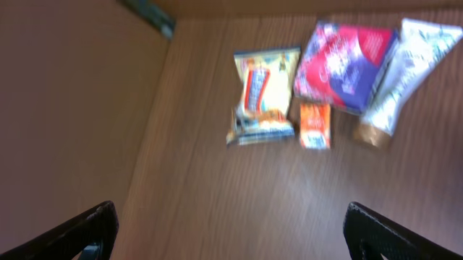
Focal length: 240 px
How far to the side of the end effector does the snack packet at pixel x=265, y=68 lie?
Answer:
70mm right, roughly.
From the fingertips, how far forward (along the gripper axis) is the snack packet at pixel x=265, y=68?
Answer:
Roughly 405mm.
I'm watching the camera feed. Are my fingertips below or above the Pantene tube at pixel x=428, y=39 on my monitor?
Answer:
In the picture, the fingertips are below the Pantene tube at pixel x=428, y=39.
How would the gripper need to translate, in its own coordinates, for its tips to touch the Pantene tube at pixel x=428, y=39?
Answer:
I'd say 301mm right, 49mm up and 310mm forward.
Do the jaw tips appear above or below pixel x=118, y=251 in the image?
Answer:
In the image, the jaw tips are above pixel x=118, y=251.
